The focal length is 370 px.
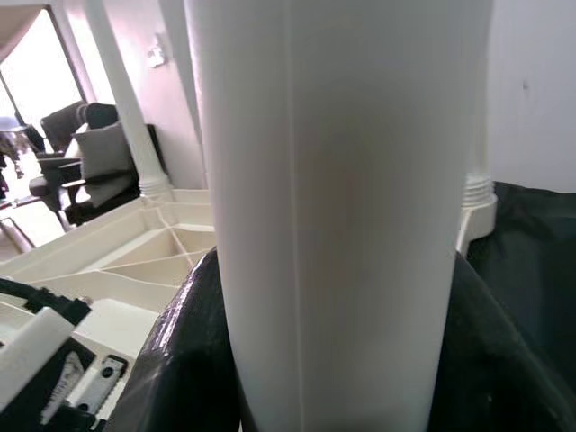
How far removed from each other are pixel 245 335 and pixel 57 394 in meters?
0.10

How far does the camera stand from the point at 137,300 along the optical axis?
0.31 m

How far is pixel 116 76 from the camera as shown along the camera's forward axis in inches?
22.99

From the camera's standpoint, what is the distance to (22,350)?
0.11 m

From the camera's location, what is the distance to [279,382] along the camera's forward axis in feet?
0.18

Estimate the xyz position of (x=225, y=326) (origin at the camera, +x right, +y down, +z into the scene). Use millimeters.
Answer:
(-10, 19, 58)

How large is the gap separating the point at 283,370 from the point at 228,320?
12 mm

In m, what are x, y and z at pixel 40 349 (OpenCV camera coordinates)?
(-0.078, 0.044, 0.113)

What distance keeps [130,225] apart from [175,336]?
516 millimetres

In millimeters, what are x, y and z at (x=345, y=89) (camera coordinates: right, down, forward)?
(7, -15, 47)

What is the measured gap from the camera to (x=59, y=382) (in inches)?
4.69

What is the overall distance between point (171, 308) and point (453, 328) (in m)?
0.05

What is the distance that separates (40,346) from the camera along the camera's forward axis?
113 millimetres

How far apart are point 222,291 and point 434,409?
40 mm

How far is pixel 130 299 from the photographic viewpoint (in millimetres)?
317

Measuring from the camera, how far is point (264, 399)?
0.188ft

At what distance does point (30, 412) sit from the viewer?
11.1 cm
